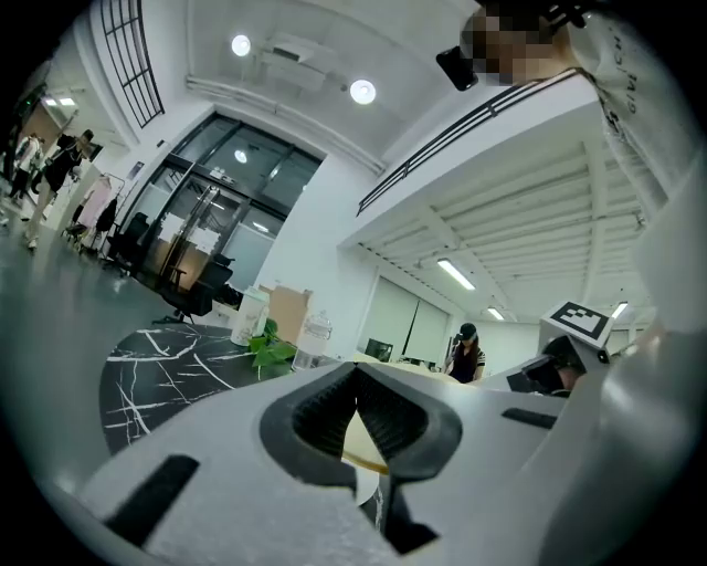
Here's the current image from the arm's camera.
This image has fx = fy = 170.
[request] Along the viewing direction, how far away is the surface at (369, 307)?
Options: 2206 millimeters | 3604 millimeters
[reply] 3604 millimeters
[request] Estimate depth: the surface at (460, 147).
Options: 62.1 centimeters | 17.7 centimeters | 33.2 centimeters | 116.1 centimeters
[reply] 116.1 centimeters
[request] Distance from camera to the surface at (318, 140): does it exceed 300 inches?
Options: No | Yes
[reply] No
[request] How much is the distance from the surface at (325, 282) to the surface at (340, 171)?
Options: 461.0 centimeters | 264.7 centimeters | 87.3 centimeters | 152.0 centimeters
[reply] 264.7 centimeters
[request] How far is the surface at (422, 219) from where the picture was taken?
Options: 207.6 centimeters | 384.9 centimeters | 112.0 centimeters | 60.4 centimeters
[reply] 207.6 centimeters
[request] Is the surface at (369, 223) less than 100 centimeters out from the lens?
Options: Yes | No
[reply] No
